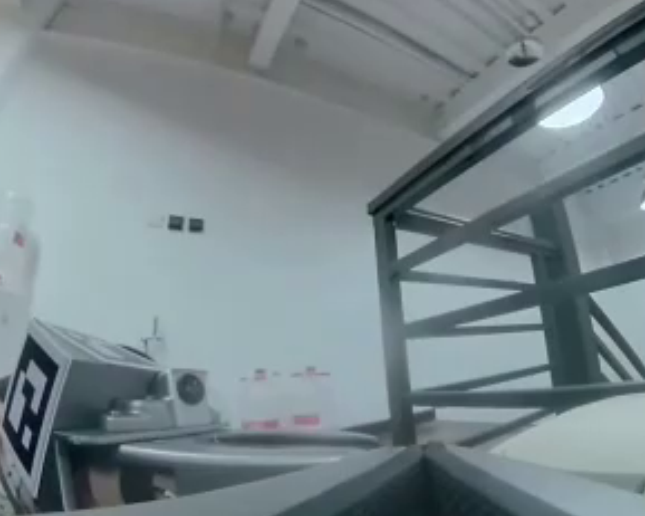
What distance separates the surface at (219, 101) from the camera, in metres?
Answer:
About 2.845 metres
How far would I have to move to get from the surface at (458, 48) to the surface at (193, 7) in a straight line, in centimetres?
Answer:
About 249.0 centimetres
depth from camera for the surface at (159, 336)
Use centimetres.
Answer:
About 217.1 centimetres
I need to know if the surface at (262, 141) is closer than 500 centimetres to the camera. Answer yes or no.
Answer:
Yes
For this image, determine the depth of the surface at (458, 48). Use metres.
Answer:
About 2.899 metres
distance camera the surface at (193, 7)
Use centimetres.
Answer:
About 264.2 centimetres
